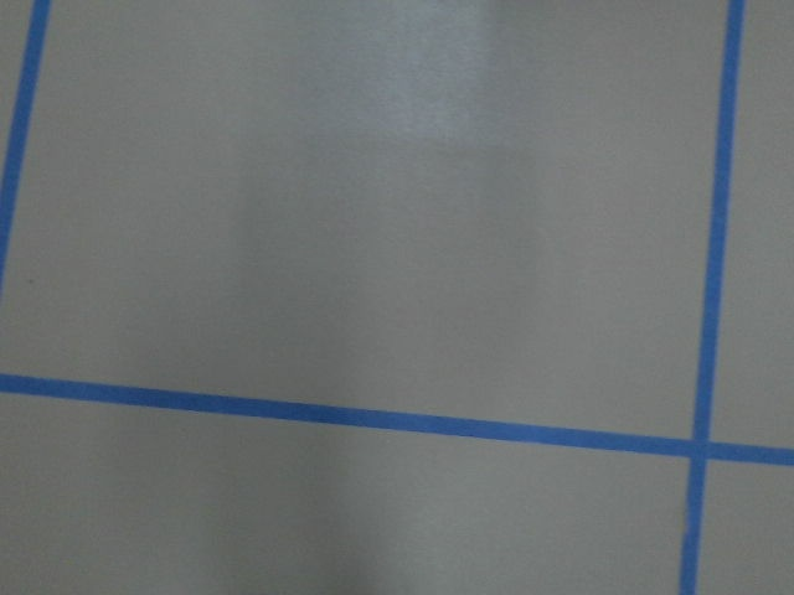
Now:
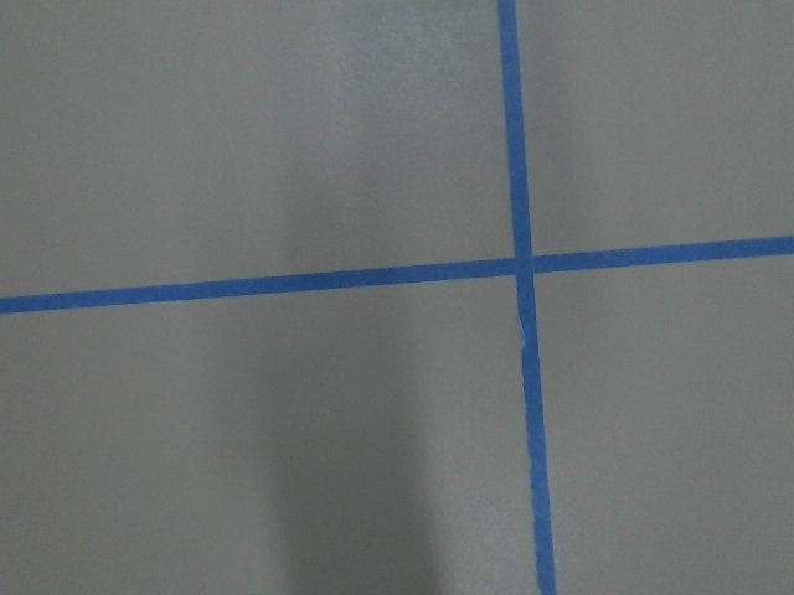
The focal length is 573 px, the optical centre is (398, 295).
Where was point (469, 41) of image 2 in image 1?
[680, 217]
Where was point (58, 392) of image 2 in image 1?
[185, 504]
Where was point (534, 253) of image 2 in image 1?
[712, 439]
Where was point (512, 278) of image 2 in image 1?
[685, 460]
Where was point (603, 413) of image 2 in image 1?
out of view
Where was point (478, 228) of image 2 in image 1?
[661, 404]
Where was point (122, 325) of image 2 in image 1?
[271, 441]
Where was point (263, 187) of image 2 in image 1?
[450, 322]
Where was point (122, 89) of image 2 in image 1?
[315, 189]
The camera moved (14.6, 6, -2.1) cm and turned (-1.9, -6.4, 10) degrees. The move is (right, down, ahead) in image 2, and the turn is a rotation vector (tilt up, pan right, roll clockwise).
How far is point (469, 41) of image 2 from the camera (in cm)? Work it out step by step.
Match in image 1: (680, 217)
Lens distortion: small
With the camera's turn undone = (680, 217) rotated by (1.9, 6.4, -10) degrees = (745, 135)
Parallax in x = 745 − 469 = 276 px
Pixels from centre = 745 − 398 = 347 px
Depth = (focal length × move right − pixels from centre × move ahead) / parallax = (573 × 14.6 − 347 × (-2.1)) / 276 = (8365.8 − (-728.7)) / 276 = 9094.5 / 276 = 33.0 cm
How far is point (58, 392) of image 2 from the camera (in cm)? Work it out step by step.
Match in image 1: (185, 504)
Lens distortion: small
With the camera's turn undone = (185, 504) rotated by (1.9, 6.4, -10) degrees = (293, 504)
Parallax in x = 293 − 58 = 235 px
Pixels from centre = 293 − 398 = -105 px
Depth = (focal length × move right − pixels from centre × move ahead) / parallax = (573 × 14.6 − (-105) × (-2.1)) / 235 = (8365.8 − 220.5) / 235 = 8145.3 / 235 = 34.7 cm
